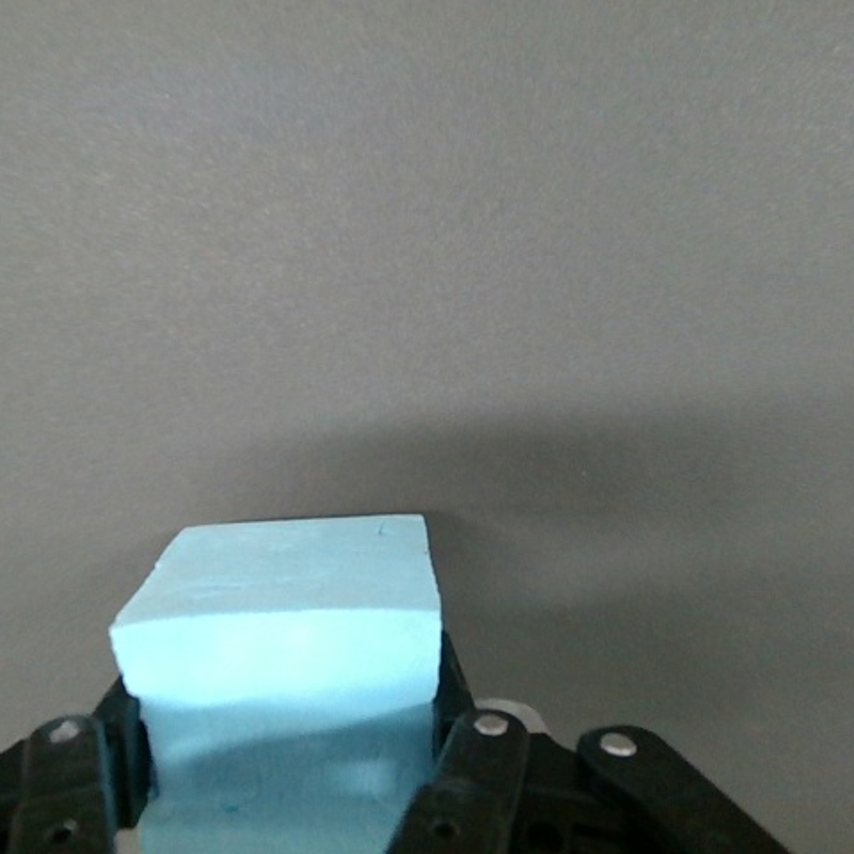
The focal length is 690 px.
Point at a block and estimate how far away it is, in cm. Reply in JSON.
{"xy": [276, 644], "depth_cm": 12.6}
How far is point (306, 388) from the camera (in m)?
0.19
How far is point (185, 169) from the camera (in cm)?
18.1
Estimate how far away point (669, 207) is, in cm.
17.7
